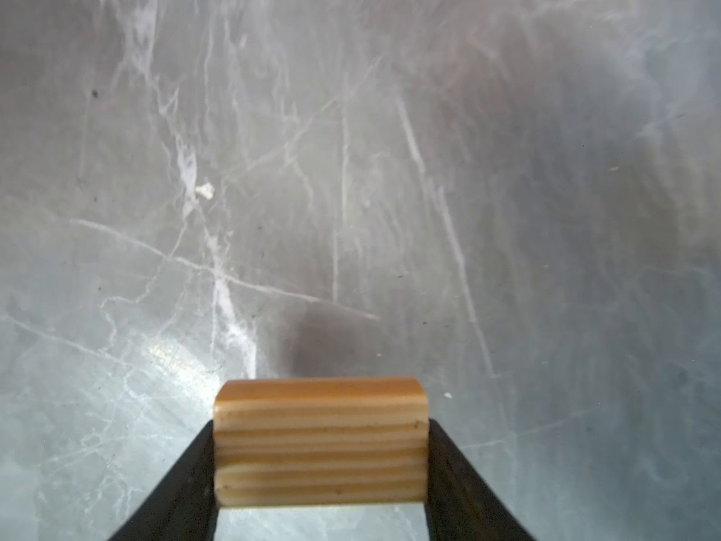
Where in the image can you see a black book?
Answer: Black book not found.
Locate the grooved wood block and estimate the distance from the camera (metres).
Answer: (321,402), 0.085 metres
